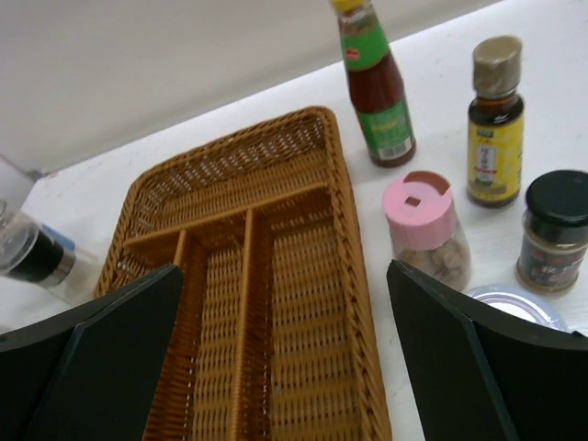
<question>Between the black-lidded jar seen at x=551, y=231 and the surface at x=459, y=257, how far is it?</question>
<answer>Estimated: 7.0 cm.</answer>
<question>Quick check: how far is the surface at x=11, y=344 from the surface at x=74, y=217?</question>
<answer>I'd say 65.2 cm.</answer>
<question>Order the surface at x=471, y=33 and the black-lidded jar seen at x=551, y=231 by distance to the camera: which is closest?</question>
<answer>Looks like the black-lidded jar seen at x=551, y=231.</answer>
<question>how much deeper in the frame is the surface at x=564, y=58 than the surface at x=11, y=344</question>
<answer>Something like 32.4 cm.</answer>
<question>What's the distance from my viewpoint to the surface at x=24, y=138?</question>
<answer>Somewhere near 75.4 cm.</answer>
<question>Who's closer to the camera, the surface at x=74, y=217 or the surface at x=459, y=257?</question>
<answer>That would be the surface at x=459, y=257.</answer>
<question>What's the range from the camera to the surface at x=53, y=424?</question>
<answer>About 7.2 cm from the camera.</answer>
